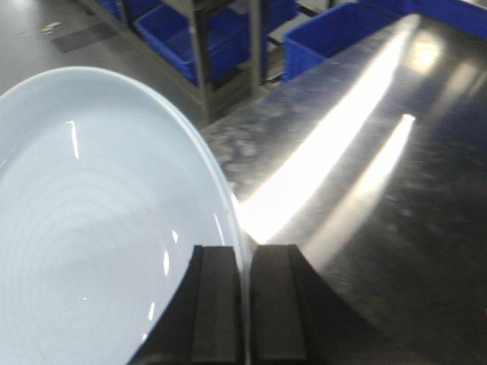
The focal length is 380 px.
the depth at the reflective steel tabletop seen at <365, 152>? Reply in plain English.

44.1cm or so.

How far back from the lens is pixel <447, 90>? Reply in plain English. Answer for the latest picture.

The camera is 52.3cm from pixel <447, 90>.

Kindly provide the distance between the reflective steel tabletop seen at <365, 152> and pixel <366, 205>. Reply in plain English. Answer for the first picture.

They're about 8.1cm apart.

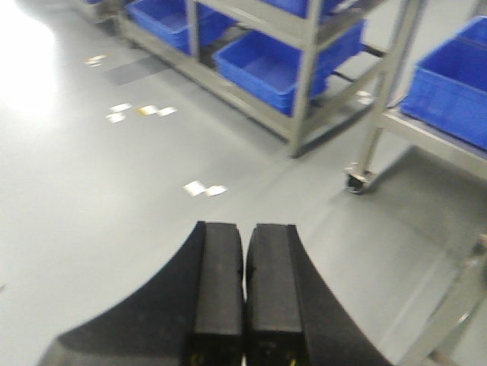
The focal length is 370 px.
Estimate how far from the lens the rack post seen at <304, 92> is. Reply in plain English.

It's 137.4cm away.

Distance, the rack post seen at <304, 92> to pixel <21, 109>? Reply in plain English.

It's about 133.3cm.

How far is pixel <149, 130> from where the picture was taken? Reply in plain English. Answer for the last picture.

170.2cm or so.

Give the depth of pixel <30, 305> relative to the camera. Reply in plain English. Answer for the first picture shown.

I'd estimate 17.5cm.

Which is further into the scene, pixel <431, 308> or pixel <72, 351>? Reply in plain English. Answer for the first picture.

Pixel <431, 308> is the farther one.

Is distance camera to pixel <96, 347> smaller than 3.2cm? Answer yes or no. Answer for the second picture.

No

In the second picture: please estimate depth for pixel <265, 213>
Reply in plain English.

It's about 134.9cm away.

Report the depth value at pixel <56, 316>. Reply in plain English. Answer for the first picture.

Pixel <56, 316> sits about 17.1cm away.

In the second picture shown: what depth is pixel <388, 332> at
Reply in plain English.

Close to 105.2cm.

